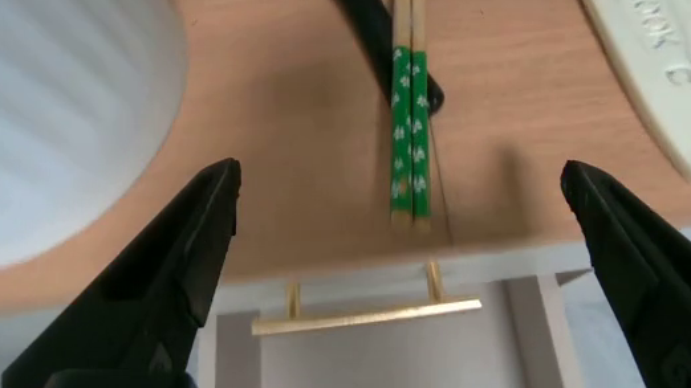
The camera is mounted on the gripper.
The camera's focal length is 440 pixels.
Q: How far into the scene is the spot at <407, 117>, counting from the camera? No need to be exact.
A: 0.17 meters or so.
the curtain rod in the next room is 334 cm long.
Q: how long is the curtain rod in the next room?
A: 334 cm
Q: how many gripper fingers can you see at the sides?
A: two fingers
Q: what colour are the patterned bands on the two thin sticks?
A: they're green with small pale markings.
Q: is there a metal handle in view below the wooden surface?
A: yes, there's a handle just below the edge of the wooden surface.
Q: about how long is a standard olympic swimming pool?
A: an olympic swimming pool is 50 metres long.
